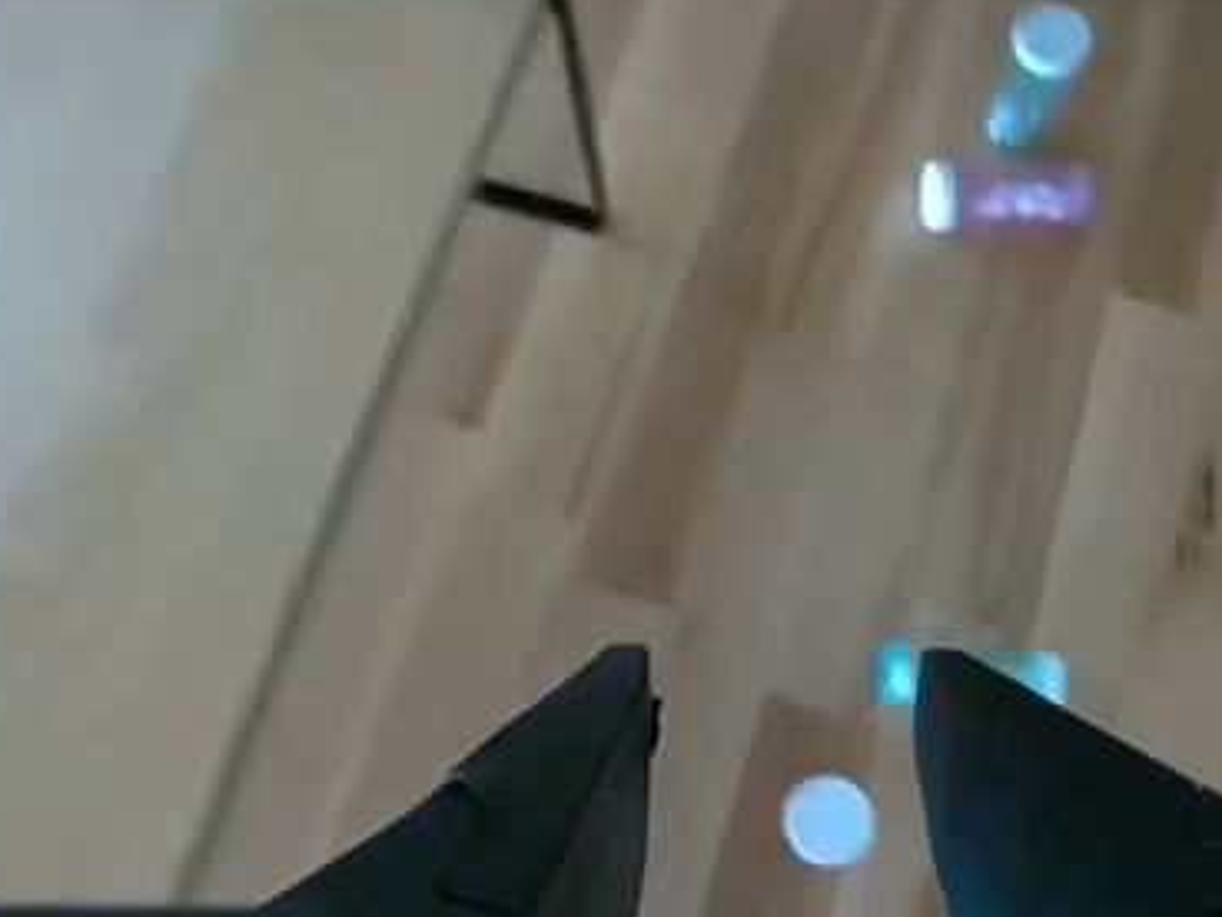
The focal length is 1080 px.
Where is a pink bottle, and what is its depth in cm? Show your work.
Location: (981, 194)
Opposite edges: (921, 196), (1094, 196)
Size in pixels = 1094 − 921 = 173 px
Physical size ≈ 7.2 cm
Depth = focal length × physical size ÷ size in pixels = 1080 × 7.2 ÷ 173 = 44.9 cm
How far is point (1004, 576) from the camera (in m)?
0.407
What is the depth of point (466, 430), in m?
0.426
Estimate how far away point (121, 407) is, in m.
0.272
